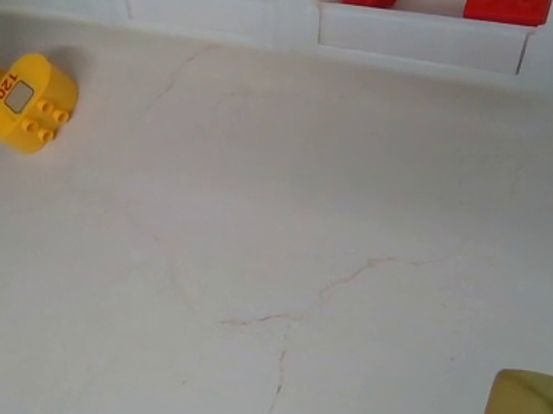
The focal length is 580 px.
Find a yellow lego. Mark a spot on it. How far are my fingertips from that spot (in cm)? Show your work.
Where the fingertips would meet: pixel (202, 395), depth ≈ 9.4 cm
Yellow lego: pixel (32, 101), depth ≈ 36.1 cm
Ahead = object depth - fingertip depth = 36.1 - 9.4 = 26.7 cm
Right of the fingertips ≈ -10.3 cm
Down from the fingertips ≈ -8.9 cm
Distance = √(ahead² + right² + down²) = √(26.7² + (-10.3)² + (-8.9)²) = 30.0 cm
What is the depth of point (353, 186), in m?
0.29
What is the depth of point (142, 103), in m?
0.36
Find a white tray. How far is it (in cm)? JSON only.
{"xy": [280, 6], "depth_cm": 28.2}
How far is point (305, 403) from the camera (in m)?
0.27
